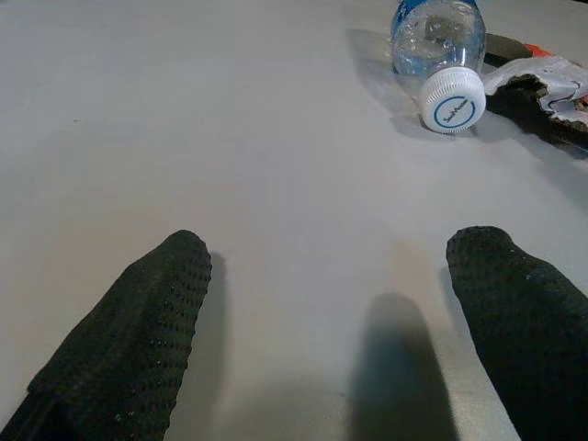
What's the distance to the point at (494, 196) from the camera position?
a. 0.155 m
b. 0.079 m
a. 0.155 m

How distant is the point at (494, 196) from the point at (167, 270)?
a. 0.266 m
b. 0.136 m
c. 0.521 m
b. 0.136 m

Estimate how far from the lens the point at (434, 161) is.
a. 0.165 m
b. 0.081 m
c. 0.040 m
a. 0.165 m

From this vantage point, how far off is the point at (259, 77)?
a. 0.191 m
b. 0.345 m
a. 0.191 m

I want to know how far the point at (167, 270) is from the camera.
a. 0.238 m
b. 0.133 m
c. 0.423 m
d. 0.075 m
d. 0.075 m

i need the depth for the point at (482, 253)
a. 0.055 m
b. 0.085 m
c. 0.199 m
d. 0.130 m
b. 0.085 m

Checking: how far is the point at (446, 355) from my camera right now?
a. 0.100 m
b. 0.027 m
c. 0.014 m
d. 0.052 m
a. 0.100 m

How far into the scene is the point at (325, 129), counting from the camera?
a. 0.245 m
b. 0.168 m
b. 0.168 m

